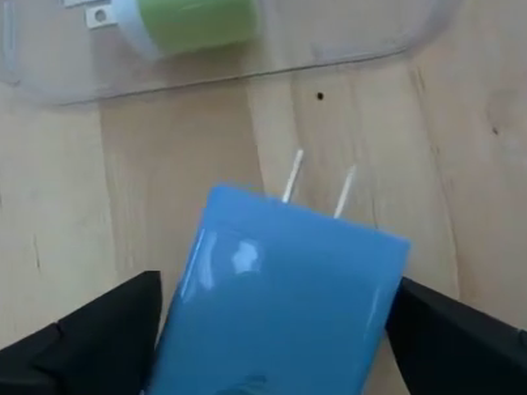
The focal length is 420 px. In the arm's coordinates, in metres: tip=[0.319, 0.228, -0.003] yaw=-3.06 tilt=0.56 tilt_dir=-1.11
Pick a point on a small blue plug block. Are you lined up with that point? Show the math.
Small blue plug block: at (266, 319)
Spot straight below the gripper: (270, 291)
Error right in the picture ≈ 0.003 m
Error up in the picture ≈ -0.005 m
Picture right, in the arm's axes = (cos(yaw), sin(yaw)) = (cos(-3.06), sin(-3.06)) = (-0.997, -0.082)
Picture up, in the arm's axes = (-sin(yaw), cos(yaw)) = (0.082, -0.997)
Move = error right × picture right + error up × picture up = 0.003 × (-0.997, -0.082) + (-0.005) × (0.082, -0.997) = (-0.003, 0.005) m
Target = tip + move = (0.319, 0.228) + (-0.003, 0.005) = (0.316, 0.233) m
Distance to move = √((-0.003)² + 0.005²) = 0.006 m
Lined up (within 0.02 m)? 0.006 < 0.02, so yes
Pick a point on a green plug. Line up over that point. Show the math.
Green plug: at (188, 8)
Spot straight below the gripper: (270, 291)
Error right in the picture ≈ -0.015 m
Error up in the picture ≈ 0.068 m
Picture right, in the arm's axes = (cos(yaw), sin(yaw)) = (cos(-3.06), sin(-3.06)) = (-0.997, -0.082)
Picture up, in the arm's axes = (-sin(yaw), cos(yaw)) = (0.082, -0.997)
Move = error right × picture right + error up × picture up = -0.015 × (-0.997, -0.082) + 0.068 × (0.082, -0.997) = (0.021, -0.067) m
Target = tip + move = (0.319, 0.228) + (0.021, -0.067) = (0.340, 0.161) m
Distance to move = √(0.021² + (-0.067)²) = 0.070 m
Lined up already (within 0.02 m)? 0.070 ≥ 0.02, so no
